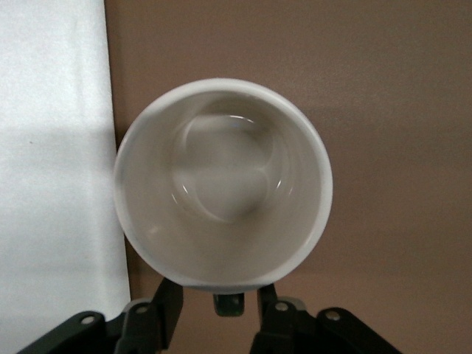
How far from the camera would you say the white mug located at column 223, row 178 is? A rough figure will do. approx. 21 cm
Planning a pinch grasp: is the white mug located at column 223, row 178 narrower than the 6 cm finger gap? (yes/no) no
